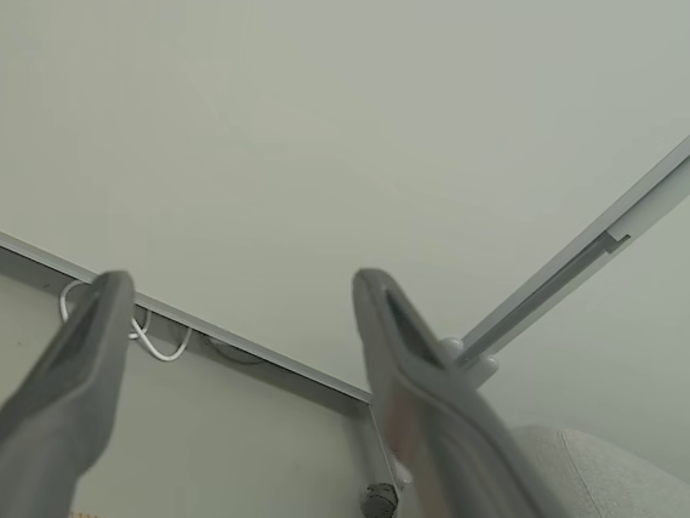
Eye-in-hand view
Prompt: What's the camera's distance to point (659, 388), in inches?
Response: 42.0 in.

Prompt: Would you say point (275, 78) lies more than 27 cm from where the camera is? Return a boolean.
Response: True

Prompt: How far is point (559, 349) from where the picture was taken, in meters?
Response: 0.984 m.

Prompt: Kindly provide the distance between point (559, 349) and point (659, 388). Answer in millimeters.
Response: 220 mm.

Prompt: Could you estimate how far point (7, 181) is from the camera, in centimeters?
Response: 66.0 cm.

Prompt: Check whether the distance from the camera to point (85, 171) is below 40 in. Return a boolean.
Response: True

